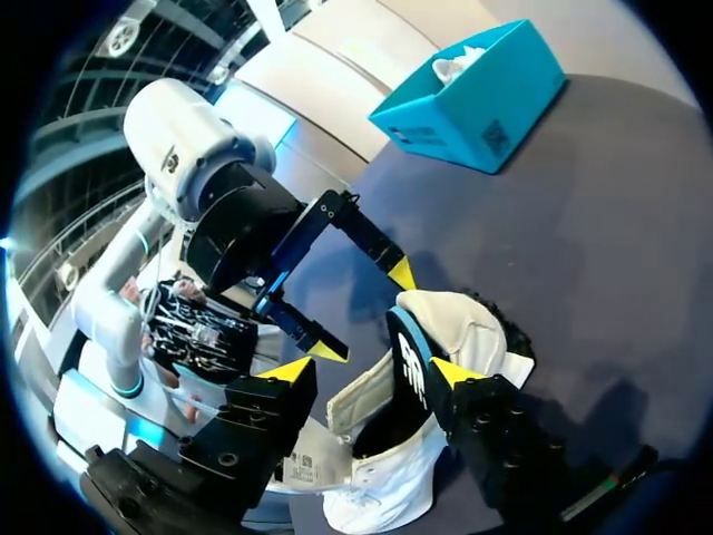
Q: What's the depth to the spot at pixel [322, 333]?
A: Depth: 21.2 centimetres.
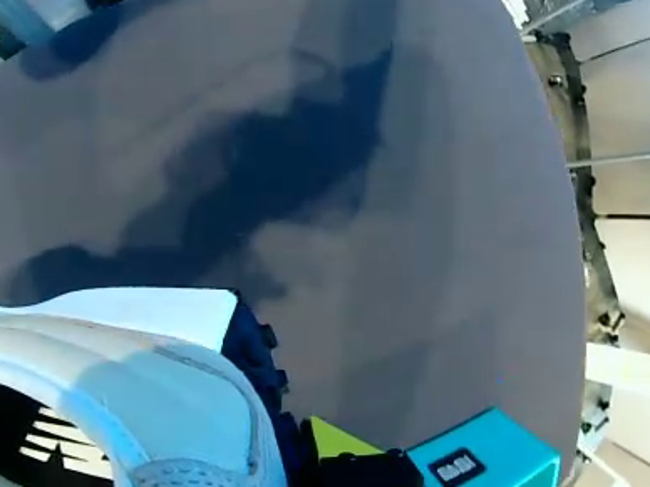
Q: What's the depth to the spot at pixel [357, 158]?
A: Depth: 36.7 centimetres.
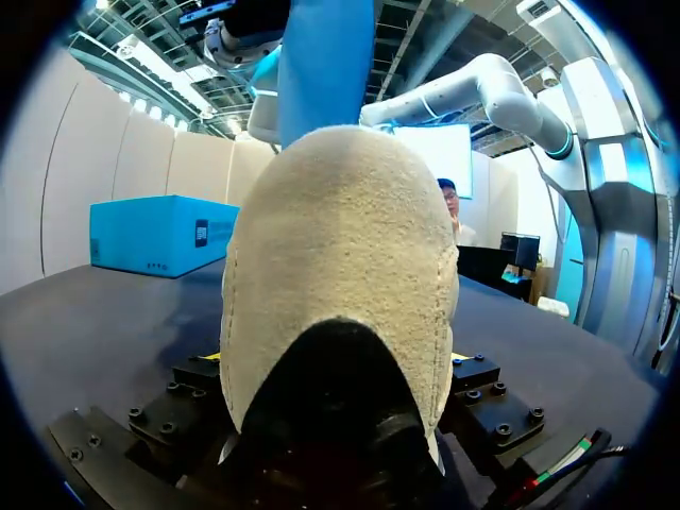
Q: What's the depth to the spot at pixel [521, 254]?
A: Depth: 181.7 centimetres.
